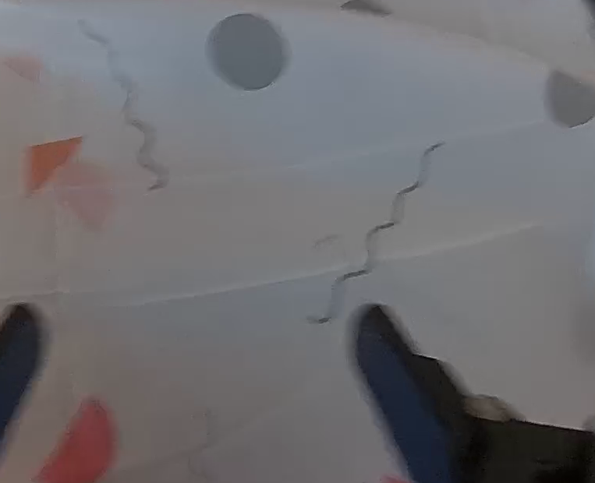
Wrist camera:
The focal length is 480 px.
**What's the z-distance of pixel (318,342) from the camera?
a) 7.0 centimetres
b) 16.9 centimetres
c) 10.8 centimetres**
b) 16.9 centimetres

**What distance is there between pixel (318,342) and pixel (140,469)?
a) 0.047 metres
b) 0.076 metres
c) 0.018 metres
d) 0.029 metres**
b) 0.076 metres

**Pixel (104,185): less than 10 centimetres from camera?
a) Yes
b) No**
b) No

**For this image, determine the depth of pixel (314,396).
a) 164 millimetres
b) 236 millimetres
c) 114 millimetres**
a) 164 millimetres

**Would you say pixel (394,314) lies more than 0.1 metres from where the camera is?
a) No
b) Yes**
b) Yes

